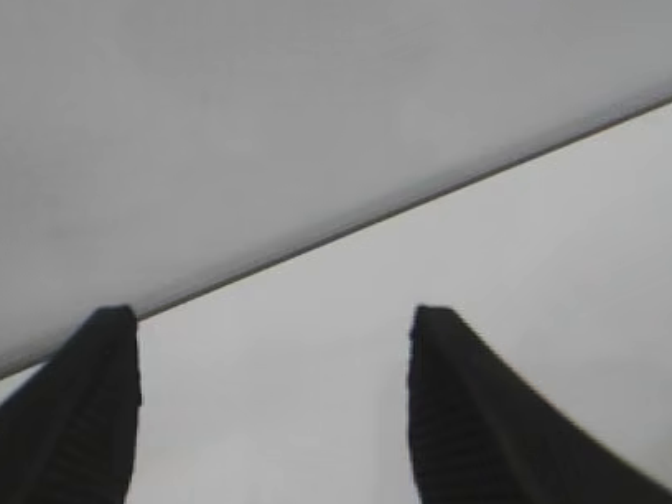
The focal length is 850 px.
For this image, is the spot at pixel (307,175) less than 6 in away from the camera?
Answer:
No
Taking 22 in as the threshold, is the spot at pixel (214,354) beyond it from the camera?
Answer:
No
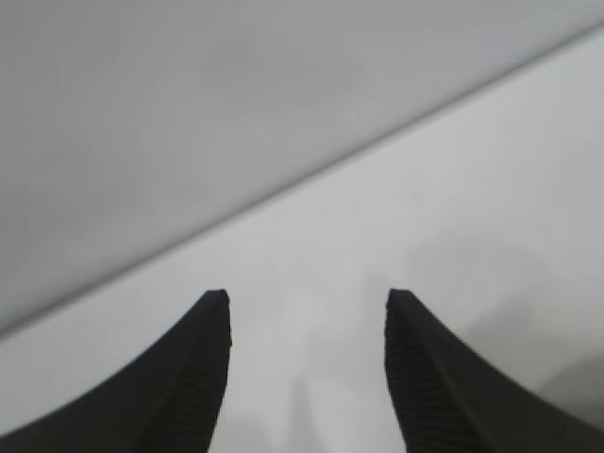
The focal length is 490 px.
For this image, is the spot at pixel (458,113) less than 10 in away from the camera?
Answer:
No
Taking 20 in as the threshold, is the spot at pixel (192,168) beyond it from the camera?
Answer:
No
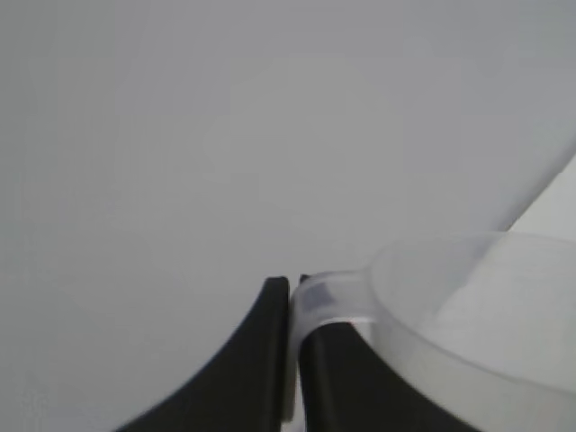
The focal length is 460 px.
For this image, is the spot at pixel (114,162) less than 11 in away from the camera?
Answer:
No
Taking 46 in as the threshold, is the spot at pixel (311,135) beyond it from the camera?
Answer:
No
